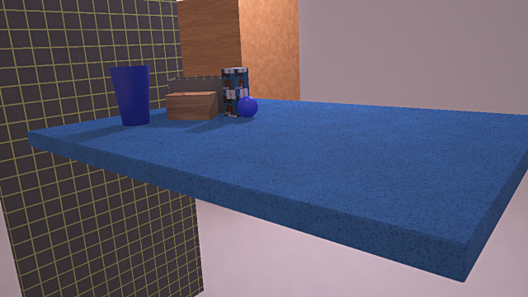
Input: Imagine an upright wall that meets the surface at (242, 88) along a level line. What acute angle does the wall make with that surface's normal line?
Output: Roughly 90 deg.
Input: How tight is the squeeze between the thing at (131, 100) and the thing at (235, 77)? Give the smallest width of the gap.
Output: Roughly 13.9 centimeters.
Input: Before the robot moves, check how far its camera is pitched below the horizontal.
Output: Roughly 14 deg.
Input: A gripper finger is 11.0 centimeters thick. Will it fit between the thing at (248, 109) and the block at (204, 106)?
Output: No.
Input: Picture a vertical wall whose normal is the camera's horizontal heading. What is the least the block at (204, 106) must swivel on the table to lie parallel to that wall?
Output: Roughly 14 deg.
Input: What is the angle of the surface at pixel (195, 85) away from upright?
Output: Roughly 0 deg.
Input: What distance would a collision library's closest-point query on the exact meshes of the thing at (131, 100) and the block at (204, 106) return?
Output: Roughly 3.1 centimeters.
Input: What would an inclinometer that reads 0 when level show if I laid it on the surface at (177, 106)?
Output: Roughly 90 deg.
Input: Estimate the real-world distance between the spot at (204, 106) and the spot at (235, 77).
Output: Roughly 8.3 centimeters.
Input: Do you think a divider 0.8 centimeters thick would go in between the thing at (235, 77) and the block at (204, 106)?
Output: Yes.
